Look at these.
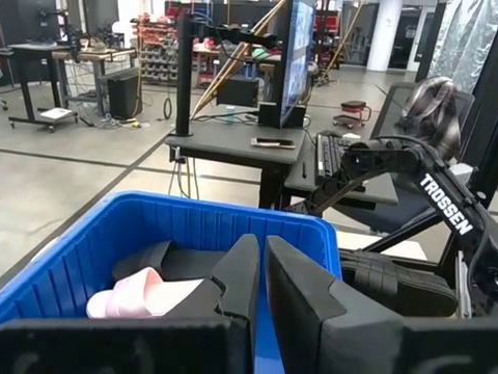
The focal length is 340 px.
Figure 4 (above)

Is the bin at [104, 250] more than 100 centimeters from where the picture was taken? no
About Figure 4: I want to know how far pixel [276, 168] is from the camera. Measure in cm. 109.9
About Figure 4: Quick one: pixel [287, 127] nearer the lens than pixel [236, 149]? no
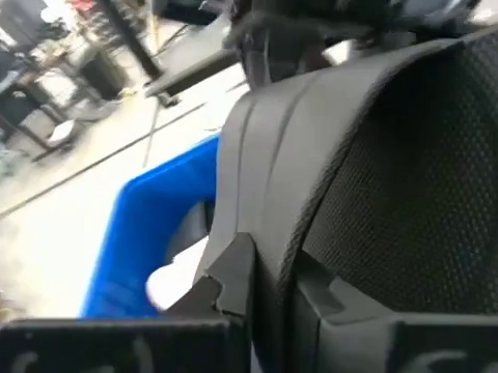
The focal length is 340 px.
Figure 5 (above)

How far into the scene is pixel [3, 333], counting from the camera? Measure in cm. 3.3
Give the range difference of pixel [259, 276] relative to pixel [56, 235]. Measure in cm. -275.7
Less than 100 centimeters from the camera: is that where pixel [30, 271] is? no
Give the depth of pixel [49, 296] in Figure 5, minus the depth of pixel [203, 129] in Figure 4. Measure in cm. 103.4
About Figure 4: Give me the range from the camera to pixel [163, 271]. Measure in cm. 63.1
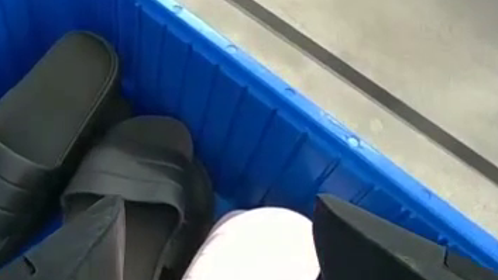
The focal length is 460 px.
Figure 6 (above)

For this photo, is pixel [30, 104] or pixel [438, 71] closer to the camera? pixel [30, 104]
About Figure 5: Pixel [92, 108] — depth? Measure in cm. 429.5
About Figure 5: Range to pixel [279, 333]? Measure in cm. 7.8
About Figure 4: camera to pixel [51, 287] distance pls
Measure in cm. 46.0
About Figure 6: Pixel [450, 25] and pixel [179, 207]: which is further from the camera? pixel [450, 25]
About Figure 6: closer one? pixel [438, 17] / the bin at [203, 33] bin at [203, 33]
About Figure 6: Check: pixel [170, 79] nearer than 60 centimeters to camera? yes
